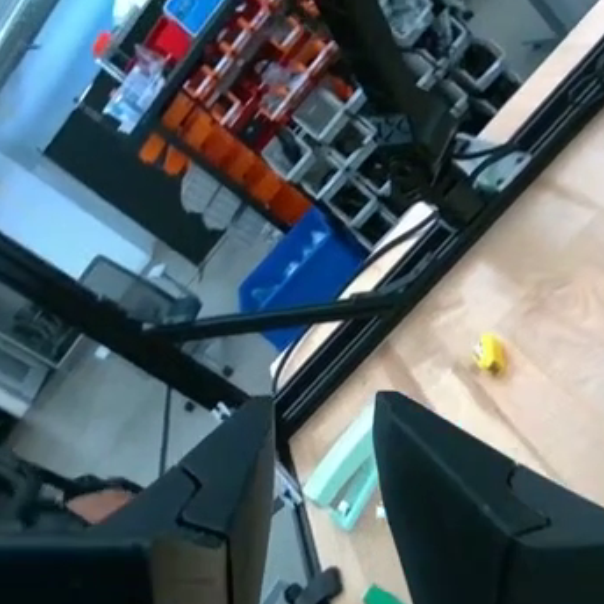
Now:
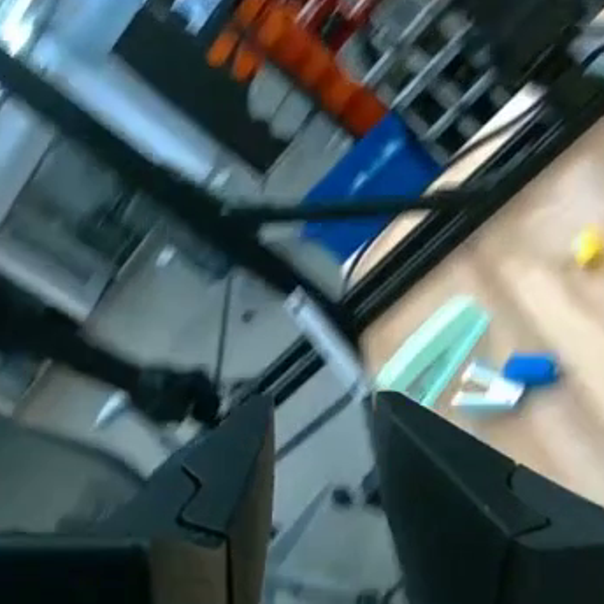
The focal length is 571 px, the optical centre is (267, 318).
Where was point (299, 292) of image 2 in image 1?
[221, 406]
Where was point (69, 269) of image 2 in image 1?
[4, 365]
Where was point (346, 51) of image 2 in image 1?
[271, 149]
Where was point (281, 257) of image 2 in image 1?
[205, 368]
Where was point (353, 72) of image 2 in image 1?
[279, 169]
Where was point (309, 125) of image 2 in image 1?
[242, 216]
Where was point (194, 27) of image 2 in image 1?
[126, 128]
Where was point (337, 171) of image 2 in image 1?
[269, 261]
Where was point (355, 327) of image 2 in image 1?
[285, 430]
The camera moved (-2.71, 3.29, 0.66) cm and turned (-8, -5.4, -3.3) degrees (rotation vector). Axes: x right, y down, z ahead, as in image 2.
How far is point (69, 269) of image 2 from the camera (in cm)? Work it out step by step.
Same point in image 1: (4, 365)
Lens distortion: small
Without the rotation = (4, 365) rotated by (8, 5.4, 3.3) degrees = (67, 272)
Disparity in y = 272 − 269 = 3 px, too small to triangulate
Estimated depth ≈ 567.6 cm
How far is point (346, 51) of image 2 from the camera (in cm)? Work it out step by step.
Same point in image 1: (271, 149)
Lens distortion: small
Without the rotation = (271, 149) rotated by (8, 5.4, 3.3) degrees = (339, 59)
Disparity in y = 59 − 51 = 8 px, too small to triangulate
Estimated depth ≈ 219.7 cm
